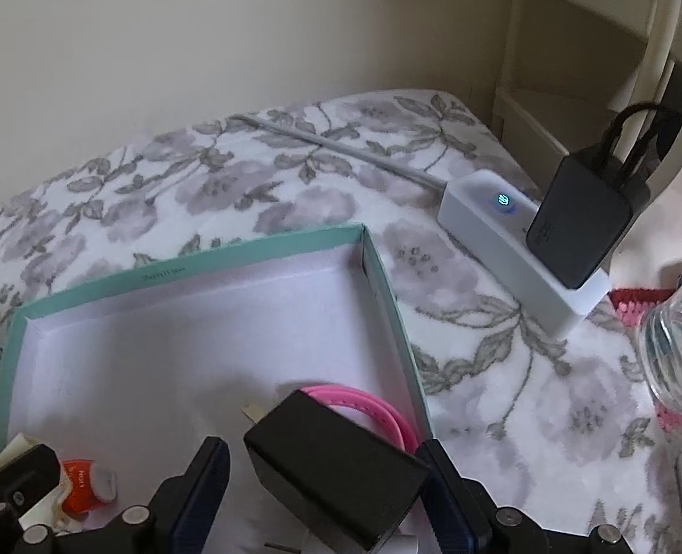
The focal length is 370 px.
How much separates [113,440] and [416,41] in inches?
17.64

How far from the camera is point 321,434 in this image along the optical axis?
0.292ft

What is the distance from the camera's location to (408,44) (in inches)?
13.64

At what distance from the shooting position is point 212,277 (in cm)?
19.6

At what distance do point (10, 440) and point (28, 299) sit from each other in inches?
4.99

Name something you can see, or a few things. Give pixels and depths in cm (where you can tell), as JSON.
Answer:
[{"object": "white power strip", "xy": [508, 237], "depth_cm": 19.2}, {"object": "floral bedspread", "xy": [287, 190], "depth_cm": 25.9}, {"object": "plain cream wall", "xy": [132, 35]}, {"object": "black plug-in adapter", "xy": [579, 219], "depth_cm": 14.6}]

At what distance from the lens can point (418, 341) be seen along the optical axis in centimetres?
18.3

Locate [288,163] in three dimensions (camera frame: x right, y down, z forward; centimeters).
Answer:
(-4.0, -9.2, 28.2)

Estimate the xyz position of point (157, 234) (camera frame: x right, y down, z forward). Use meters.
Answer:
(-0.130, -0.035, 0.240)

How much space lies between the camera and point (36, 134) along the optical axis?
0.29m

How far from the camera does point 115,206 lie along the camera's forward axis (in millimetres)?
267

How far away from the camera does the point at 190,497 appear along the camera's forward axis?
2.77 inches

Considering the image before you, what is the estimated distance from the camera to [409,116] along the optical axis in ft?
1.09

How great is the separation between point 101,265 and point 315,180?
16.9 cm

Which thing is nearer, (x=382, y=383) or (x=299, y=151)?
(x=382, y=383)

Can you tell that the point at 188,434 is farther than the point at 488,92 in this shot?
No

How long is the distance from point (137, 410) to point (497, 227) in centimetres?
22.0

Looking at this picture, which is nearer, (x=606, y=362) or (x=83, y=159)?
(x=606, y=362)
